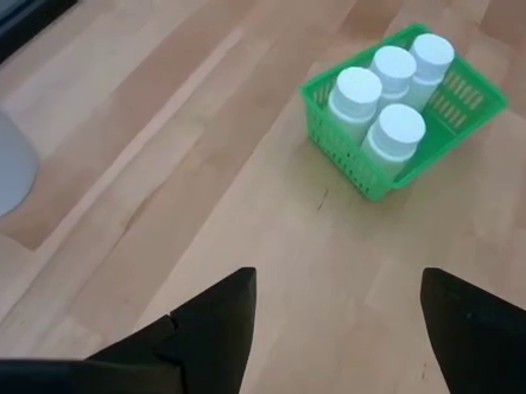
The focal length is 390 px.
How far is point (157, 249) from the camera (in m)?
0.30
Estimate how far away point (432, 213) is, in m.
0.34
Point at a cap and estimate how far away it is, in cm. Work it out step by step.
Pixel: (432, 51)
Edge pixels: (420, 77), (440, 37)
Size in pixels = √((440 − 420)² + (77 − 37)²) = 45 px
Physical size ≈ 3.9 cm
Depth = focal length × physical size / size in pixels = 390 × 3.9 / 45 = 33.8 cm
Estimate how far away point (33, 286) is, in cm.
27.3
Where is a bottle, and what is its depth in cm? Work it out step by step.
Pixel: (355, 93)
Edge pixels: (342, 127), (368, 70)
Size in pixels = √((368 − 342)² + (127 − 70)²) = 63 px
Physical size ≈ 4.8 cm
Depth = focal length × physical size / size in pixels = 390 × 4.8 / 63 = 29.7 cm
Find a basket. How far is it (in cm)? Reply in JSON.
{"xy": [467, 101], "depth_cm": 35.7}
